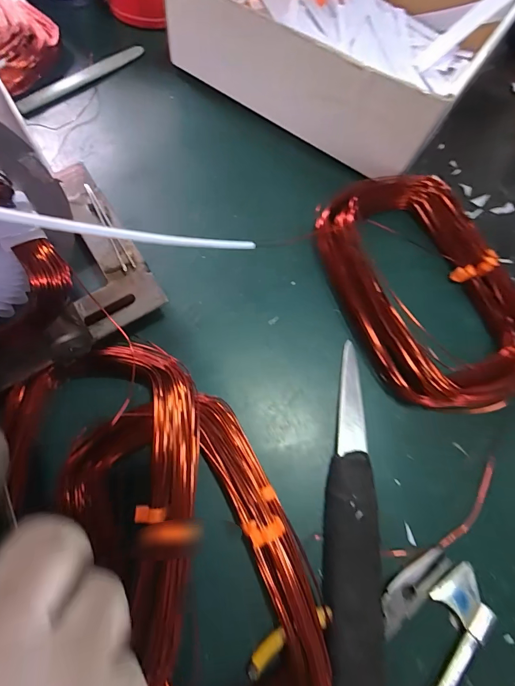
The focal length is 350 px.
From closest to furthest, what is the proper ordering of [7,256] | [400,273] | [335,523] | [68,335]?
[7,256]
[68,335]
[335,523]
[400,273]

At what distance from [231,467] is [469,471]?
152 mm

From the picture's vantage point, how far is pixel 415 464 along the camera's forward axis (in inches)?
9.51

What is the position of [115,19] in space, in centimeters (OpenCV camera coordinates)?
(-14.9, -33.7, 33.4)

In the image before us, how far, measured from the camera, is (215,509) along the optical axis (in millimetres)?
307

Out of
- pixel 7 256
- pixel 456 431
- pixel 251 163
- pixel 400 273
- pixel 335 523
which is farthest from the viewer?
pixel 251 163

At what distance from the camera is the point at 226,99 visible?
1.039 feet

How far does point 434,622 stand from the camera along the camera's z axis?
0.715 feet

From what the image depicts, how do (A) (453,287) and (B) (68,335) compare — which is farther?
(A) (453,287)

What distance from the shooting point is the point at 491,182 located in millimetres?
318

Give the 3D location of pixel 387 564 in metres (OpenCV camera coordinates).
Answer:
(0.072, 0.126, 0.219)

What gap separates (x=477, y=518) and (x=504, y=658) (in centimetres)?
6.7

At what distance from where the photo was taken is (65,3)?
33.2cm

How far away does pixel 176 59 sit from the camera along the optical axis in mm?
311

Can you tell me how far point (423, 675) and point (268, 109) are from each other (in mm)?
402

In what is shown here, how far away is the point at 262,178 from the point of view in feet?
1.02

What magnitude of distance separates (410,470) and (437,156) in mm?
272

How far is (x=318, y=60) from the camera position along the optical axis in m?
0.24

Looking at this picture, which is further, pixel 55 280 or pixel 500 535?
pixel 500 535

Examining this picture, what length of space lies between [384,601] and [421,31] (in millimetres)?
452

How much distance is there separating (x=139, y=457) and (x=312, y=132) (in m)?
0.29

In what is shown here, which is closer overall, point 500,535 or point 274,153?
point 500,535

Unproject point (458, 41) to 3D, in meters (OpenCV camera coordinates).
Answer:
(0.170, -0.260, 0.306)
